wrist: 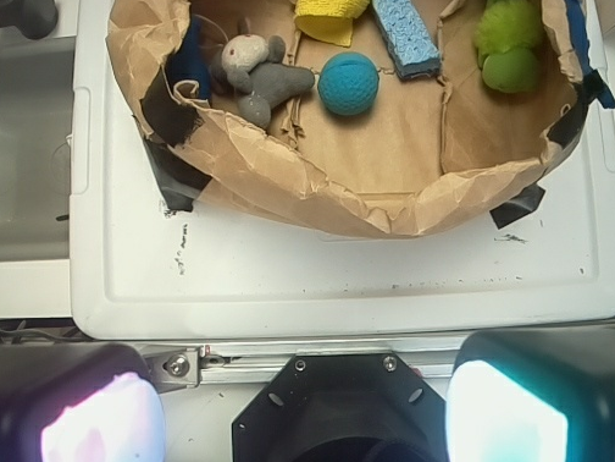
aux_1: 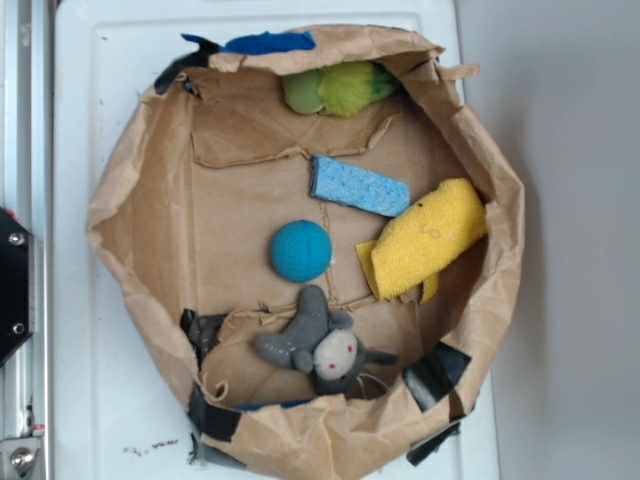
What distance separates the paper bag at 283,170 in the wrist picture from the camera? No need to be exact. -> 167 mm
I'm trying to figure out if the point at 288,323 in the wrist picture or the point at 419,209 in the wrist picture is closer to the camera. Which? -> The point at 419,209 in the wrist picture
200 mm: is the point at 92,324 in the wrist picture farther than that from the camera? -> Yep
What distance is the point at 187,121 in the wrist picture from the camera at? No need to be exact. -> 169 mm
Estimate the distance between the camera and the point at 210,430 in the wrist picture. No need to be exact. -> 299 mm
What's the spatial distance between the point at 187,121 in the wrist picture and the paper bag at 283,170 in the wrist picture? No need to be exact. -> 47 mm
